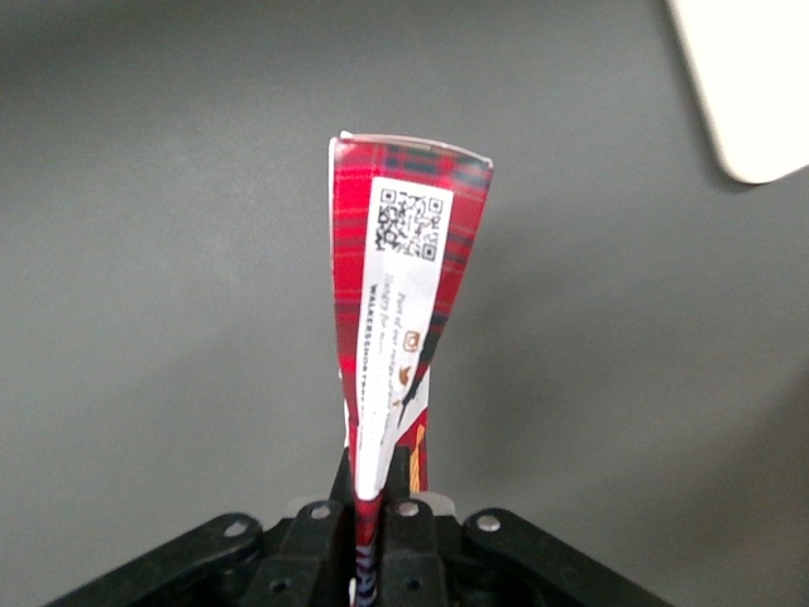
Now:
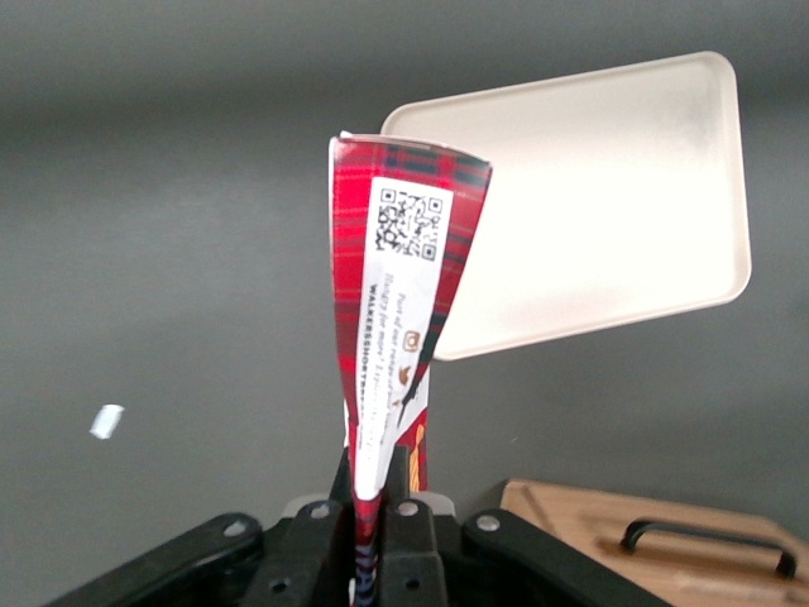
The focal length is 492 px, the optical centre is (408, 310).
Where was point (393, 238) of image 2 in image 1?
moved
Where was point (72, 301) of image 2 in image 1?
[294, 207]
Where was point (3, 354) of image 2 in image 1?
[223, 296]
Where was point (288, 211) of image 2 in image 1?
[541, 28]
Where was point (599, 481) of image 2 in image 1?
out of view
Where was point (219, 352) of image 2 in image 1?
[485, 234]
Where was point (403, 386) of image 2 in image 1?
moved
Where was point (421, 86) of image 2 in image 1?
out of view
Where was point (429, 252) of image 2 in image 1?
moved
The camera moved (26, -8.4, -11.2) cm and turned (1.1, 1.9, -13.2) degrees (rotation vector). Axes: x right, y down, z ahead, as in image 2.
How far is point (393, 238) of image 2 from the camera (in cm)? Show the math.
Same point in image 1: it moved, so can't triangulate
Depth: about 11.3 cm
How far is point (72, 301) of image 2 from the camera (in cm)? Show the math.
Same point in image 1: (294, 207)
Lens distortion: small
Corrected for the turn = (294, 207) rotated by (-1.1, -1.9, 13.2) degrees = (303, 191)
Parallax in x = 303 - 72 = 231 px
Pixels from centre = 303 - 408 = -105 px
Depth = (focal length * move right - pixels from centre * move ahead) / parallax = (492 * 26 - (-105) * (-11.2)) / 231 = (12792 - 1176) / 231 = 11616 / 231 = 50.3 cm
